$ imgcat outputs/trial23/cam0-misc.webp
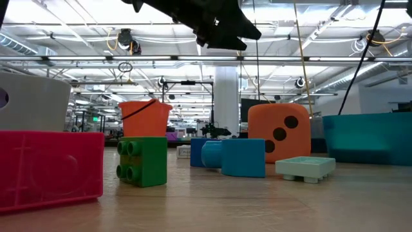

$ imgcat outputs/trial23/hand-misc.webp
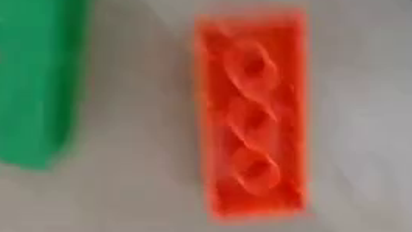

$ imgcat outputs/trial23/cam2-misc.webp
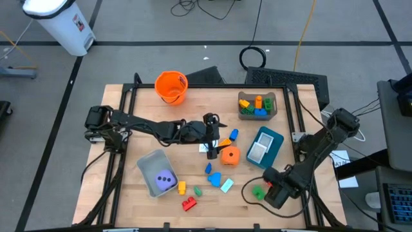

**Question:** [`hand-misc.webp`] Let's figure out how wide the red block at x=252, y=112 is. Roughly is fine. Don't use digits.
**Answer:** thirty-four millimetres

